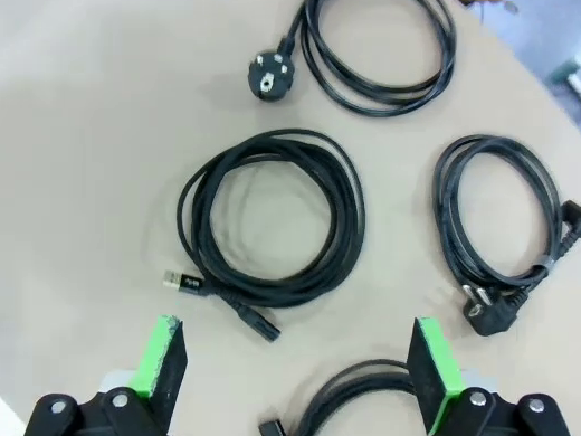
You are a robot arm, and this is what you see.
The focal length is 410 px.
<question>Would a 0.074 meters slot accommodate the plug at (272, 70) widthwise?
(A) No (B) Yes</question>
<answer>B</answer>
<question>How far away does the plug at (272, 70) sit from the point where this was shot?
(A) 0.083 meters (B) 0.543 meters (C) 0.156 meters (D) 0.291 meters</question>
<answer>D</answer>
